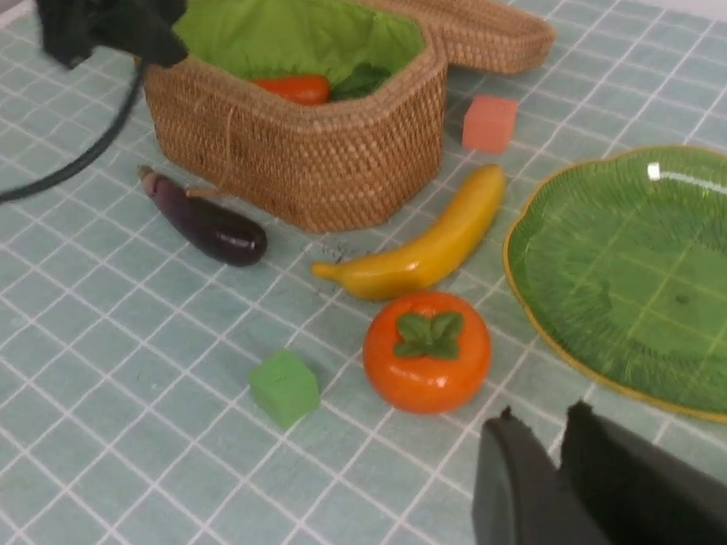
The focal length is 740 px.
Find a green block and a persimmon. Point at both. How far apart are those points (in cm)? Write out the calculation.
Green block: pixel (284, 386), depth ≈ 50.3 cm
Persimmon: pixel (424, 354), depth ≈ 47.3 cm
Gap across the image ≈ 9.1 cm
Depth gap = 50.3 − 47.3 = 3.0 cm
Total distance = √(gap across the image² + depth gap²) = √(9.1² + 3.0²) = 9.6 cm
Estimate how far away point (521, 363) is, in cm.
52.4
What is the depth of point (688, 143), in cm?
64.5
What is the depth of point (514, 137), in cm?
68.1
